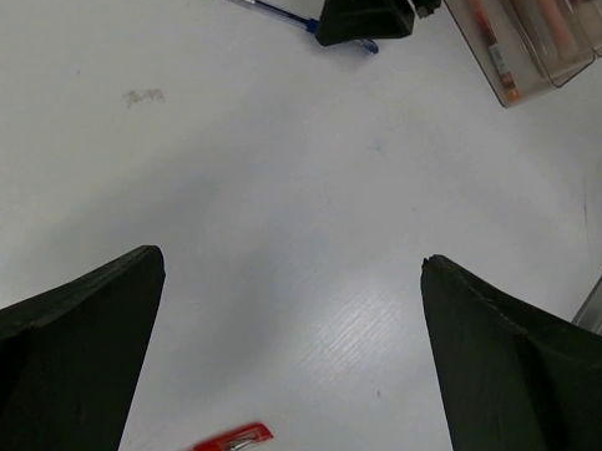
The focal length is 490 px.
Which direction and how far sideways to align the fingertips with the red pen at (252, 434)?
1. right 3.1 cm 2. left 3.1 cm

2

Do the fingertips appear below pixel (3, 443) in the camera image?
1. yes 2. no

2

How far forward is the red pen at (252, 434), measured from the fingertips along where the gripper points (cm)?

0.6 cm

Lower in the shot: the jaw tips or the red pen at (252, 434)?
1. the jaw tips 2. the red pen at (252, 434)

2

